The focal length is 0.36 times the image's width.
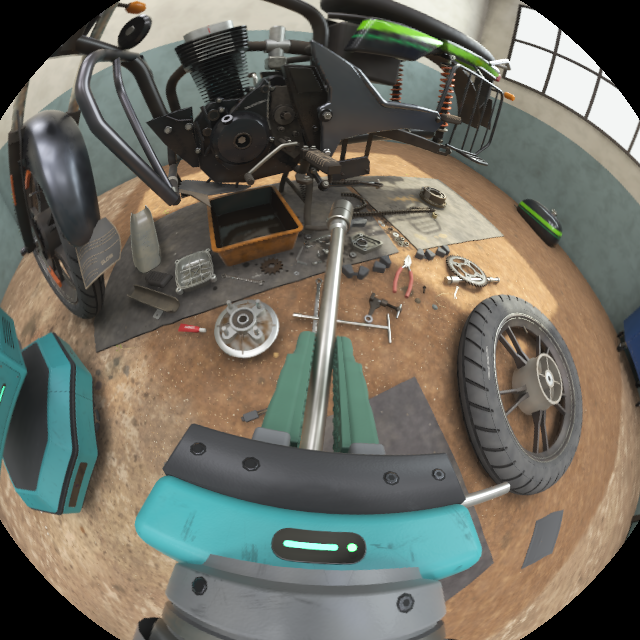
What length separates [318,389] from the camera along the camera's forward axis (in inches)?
5.40

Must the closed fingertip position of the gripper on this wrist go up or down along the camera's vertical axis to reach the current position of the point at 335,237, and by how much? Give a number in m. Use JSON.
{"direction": "up", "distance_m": 0.100}

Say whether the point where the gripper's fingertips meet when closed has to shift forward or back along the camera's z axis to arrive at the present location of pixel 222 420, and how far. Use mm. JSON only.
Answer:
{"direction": "forward", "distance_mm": 223}

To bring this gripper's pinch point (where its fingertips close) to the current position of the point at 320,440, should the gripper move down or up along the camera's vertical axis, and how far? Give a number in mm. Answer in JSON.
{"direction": "down", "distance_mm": 54}

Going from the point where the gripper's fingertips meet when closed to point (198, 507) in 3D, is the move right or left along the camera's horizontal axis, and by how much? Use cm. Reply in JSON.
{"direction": "left", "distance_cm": 2.9}

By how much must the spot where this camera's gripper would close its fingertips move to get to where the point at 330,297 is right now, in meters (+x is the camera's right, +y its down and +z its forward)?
(0.005, -0.035, 0.008)

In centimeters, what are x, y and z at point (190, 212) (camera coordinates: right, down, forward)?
(-52.0, -43.2, 74.1)

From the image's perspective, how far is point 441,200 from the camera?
88.2cm

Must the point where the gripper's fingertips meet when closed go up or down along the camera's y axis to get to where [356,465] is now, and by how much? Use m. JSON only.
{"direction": "down", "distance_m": 0.021}

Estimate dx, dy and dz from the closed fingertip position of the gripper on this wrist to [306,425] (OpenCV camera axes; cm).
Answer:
(-1.1, 4.5, -4.1)

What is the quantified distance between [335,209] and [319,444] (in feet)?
0.756

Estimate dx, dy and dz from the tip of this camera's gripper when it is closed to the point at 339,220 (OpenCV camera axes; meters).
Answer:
(0.018, -0.125, 0.061)

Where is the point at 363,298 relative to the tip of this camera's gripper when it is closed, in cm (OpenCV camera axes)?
(10.9, -7.3, 41.0)

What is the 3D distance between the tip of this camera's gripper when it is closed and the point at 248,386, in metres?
0.327

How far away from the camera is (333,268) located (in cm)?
19.2

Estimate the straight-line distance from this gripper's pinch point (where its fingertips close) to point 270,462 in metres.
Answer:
0.120

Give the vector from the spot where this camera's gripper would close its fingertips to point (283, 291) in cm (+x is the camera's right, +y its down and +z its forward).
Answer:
(-9.6, -9.0, 40.0)

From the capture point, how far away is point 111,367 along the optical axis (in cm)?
40.3
